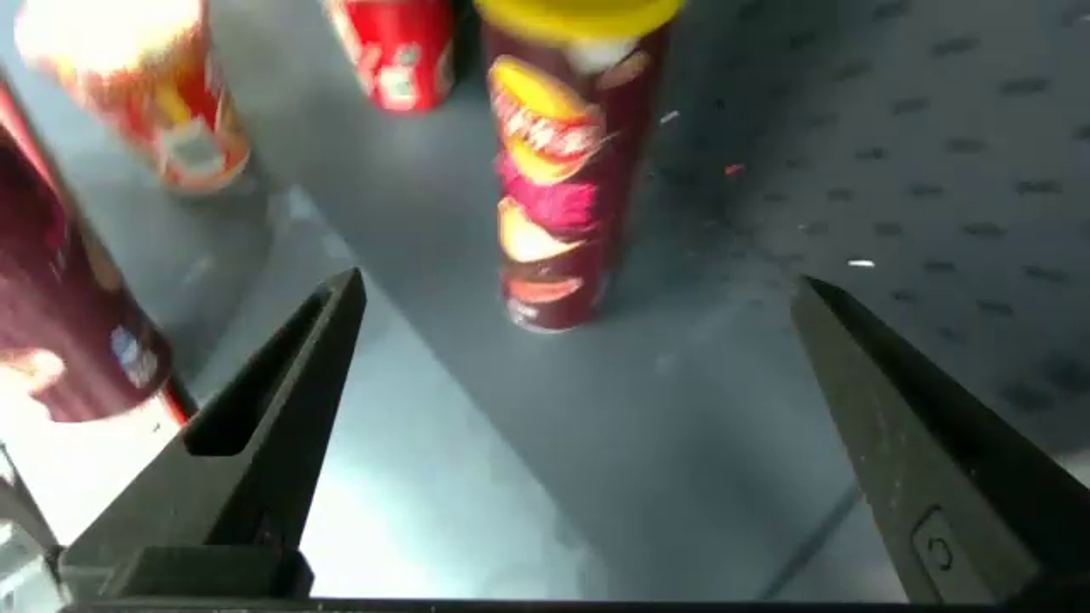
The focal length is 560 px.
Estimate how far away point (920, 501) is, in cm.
8.0
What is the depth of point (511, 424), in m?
0.321
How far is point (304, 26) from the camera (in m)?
0.473
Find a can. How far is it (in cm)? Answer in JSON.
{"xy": [395, 33], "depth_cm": 37.5}
